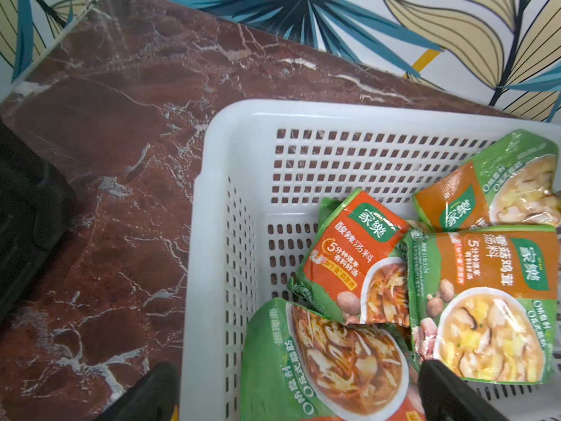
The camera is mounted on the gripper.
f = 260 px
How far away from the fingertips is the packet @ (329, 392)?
7.1 centimeters
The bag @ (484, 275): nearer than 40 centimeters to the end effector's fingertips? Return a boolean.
true
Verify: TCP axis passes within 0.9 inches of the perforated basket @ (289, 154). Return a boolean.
false
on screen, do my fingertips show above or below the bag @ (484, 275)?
below
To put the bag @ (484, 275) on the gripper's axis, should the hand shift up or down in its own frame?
down
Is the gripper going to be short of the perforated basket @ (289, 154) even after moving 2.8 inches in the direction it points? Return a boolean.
true
